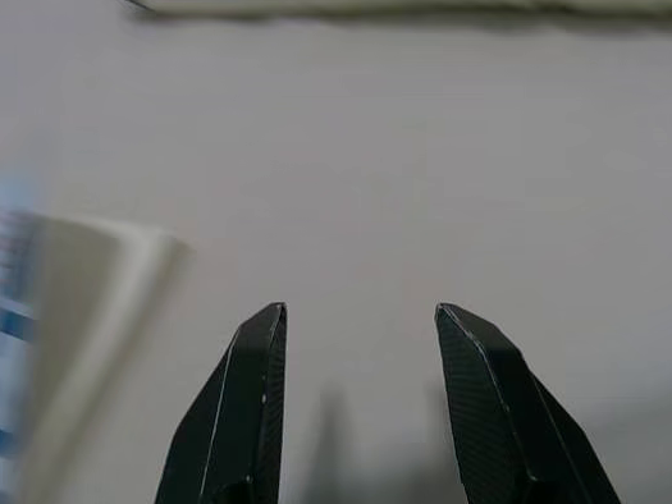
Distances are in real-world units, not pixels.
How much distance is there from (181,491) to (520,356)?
0.055m

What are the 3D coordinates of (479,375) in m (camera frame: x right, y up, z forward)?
(0.024, -0.020, 0.085)

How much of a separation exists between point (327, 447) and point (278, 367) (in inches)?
4.04

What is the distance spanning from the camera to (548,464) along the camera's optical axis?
0.224ft

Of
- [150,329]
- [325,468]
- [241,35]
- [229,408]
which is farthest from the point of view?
[241,35]

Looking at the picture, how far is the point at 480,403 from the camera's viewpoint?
0.083 m

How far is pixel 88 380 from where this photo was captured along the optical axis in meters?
0.199

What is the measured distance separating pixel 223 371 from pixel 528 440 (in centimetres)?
4.6

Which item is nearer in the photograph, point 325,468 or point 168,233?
point 325,468

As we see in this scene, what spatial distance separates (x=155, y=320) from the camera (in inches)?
8.90

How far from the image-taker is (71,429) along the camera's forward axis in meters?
0.188

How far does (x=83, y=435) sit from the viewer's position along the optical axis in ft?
0.633

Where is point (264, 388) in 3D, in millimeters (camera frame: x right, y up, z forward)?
(-11, -21, 78)

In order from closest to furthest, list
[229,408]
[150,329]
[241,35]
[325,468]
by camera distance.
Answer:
[229,408] → [325,468] → [150,329] → [241,35]

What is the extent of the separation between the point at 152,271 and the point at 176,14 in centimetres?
24.7

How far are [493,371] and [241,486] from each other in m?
0.042

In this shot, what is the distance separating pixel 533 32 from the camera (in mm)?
293

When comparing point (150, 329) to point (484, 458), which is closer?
point (484, 458)

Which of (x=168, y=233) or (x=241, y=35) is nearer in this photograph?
(x=168, y=233)

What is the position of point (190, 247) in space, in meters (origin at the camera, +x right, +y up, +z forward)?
(-0.070, 0.002, 0.248)

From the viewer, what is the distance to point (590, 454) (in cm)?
7.1

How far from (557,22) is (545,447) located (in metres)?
0.289

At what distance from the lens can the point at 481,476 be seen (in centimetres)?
8.0
